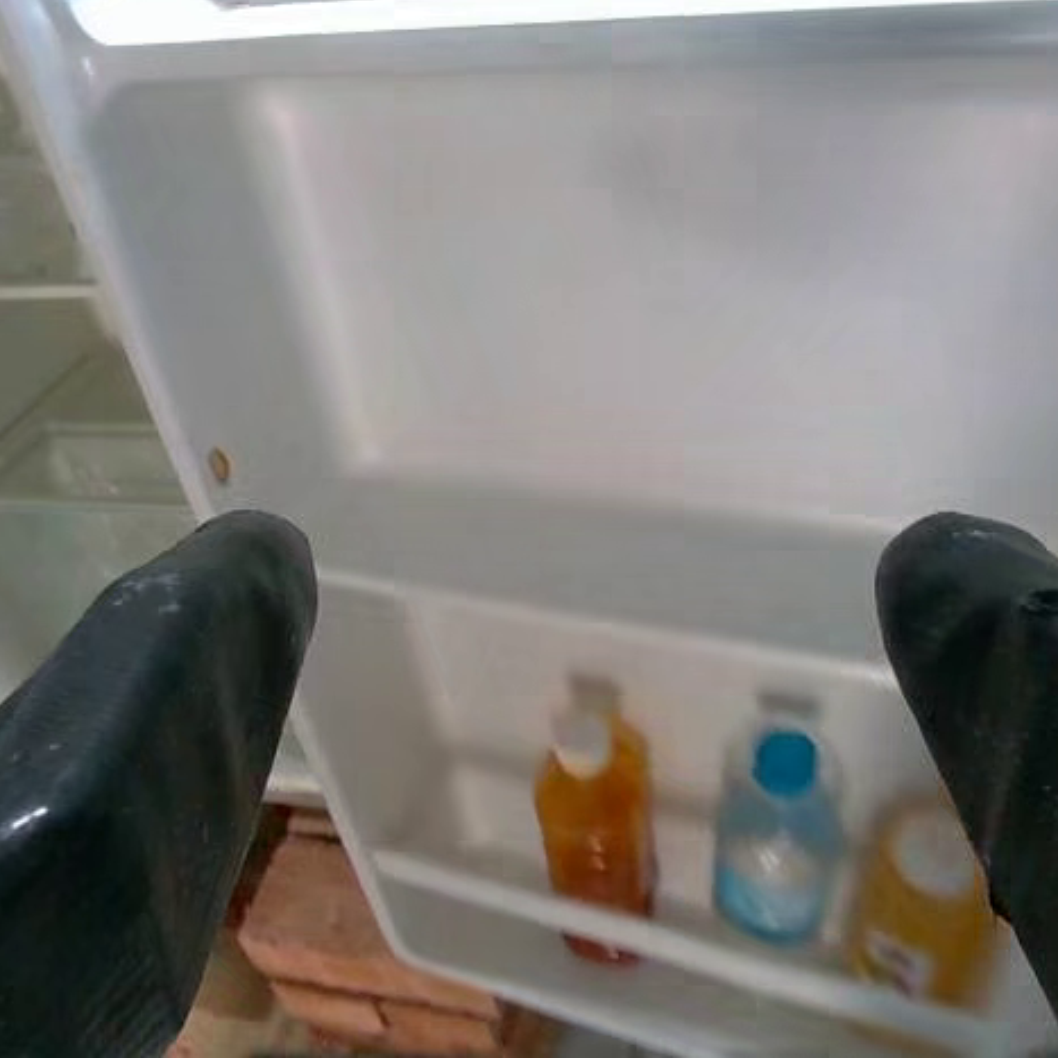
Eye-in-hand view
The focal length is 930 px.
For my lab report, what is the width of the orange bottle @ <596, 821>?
6 cm
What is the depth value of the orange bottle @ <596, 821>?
49 cm
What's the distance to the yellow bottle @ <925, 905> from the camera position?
42 cm
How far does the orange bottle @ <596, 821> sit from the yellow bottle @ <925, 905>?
16 cm
